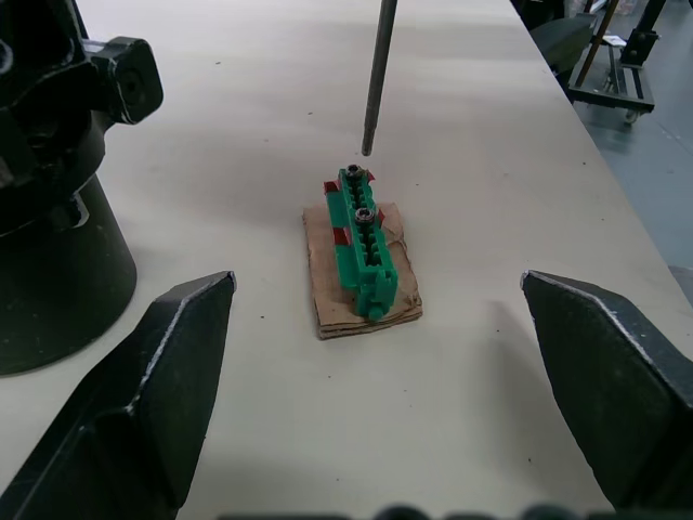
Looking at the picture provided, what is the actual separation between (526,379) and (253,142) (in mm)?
131

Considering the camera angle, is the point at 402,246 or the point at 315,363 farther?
the point at 402,246

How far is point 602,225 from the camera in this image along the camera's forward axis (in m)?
0.14

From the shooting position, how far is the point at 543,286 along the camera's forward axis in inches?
3.57

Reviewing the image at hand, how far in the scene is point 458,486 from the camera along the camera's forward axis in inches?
3.19

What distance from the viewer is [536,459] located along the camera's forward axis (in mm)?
85

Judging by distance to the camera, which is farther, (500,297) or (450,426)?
(500,297)

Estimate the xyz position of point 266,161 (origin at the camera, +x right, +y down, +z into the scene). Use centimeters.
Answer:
(-2.9, -3.6, 16.2)

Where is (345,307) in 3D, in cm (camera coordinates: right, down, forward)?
(0.0, 1.2, 10.6)

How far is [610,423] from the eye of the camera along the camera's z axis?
69 mm

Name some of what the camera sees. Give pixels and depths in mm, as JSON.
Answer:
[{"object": "small green-and-brown block", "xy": [365, 249], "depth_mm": 106}]

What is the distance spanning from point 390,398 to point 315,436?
0.71 inches

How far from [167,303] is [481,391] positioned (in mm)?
69

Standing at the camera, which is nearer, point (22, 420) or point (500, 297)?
point (22, 420)

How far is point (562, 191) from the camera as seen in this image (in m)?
0.15

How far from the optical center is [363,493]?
0.263 feet

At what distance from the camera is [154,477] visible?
63 mm

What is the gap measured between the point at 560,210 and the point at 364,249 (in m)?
0.08
